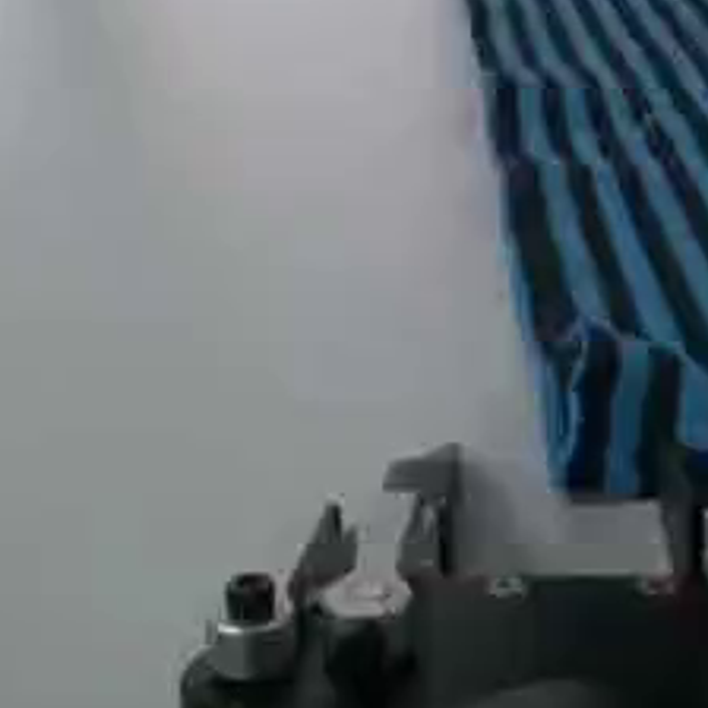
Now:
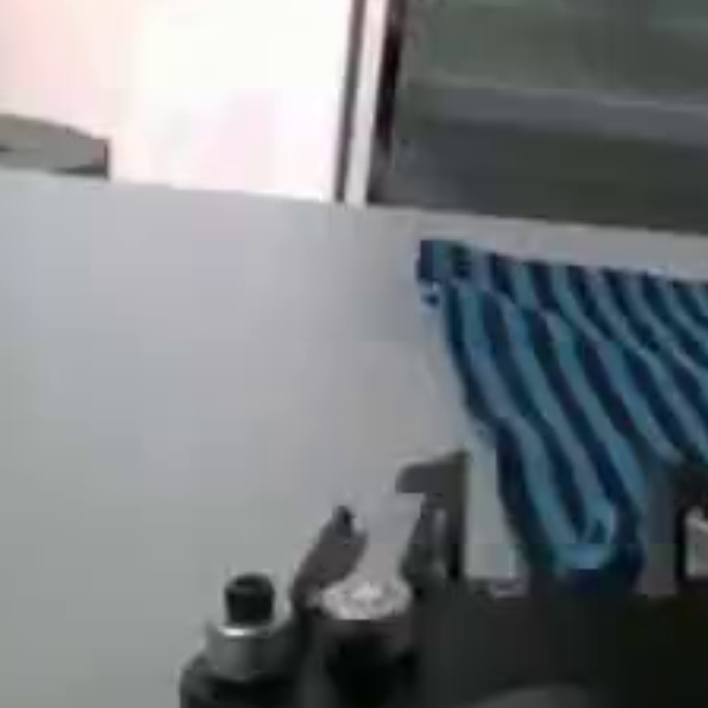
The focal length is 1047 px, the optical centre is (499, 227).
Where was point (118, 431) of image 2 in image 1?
[222, 33]
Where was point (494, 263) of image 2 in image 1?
out of view
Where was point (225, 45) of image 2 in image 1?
out of view
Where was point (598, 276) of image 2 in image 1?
out of view
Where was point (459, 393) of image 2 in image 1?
out of view
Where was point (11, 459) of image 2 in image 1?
[157, 52]
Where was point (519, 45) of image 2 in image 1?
out of view
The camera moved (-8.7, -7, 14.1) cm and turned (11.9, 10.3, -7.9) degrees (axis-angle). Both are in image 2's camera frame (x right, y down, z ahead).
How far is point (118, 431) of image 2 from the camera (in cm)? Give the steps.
Match in image 1: (222, 33)
Lens distortion: small
Corrected for the turn = (222, 33) rotated by (-11.9, -10.3, 7.9) degrees = (33, 196)
Parallax in y = 196 − 431 = -235 px
Pixels from centre = 196 − 227 = -31 px
Depth = (focal length × move down − pixels from centre × move ahead) ÷ parallax = (1047 × (-7) − (-31) × 14.1) ÷ (-235) = (-7329 − (-437.1)) ÷ (-235) = -6891.9 ÷ (-235) = 29.3 cm
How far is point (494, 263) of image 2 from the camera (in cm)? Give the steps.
Match in image 1: out of view, so can't triangulate
Depth ≈ 43.0 cm
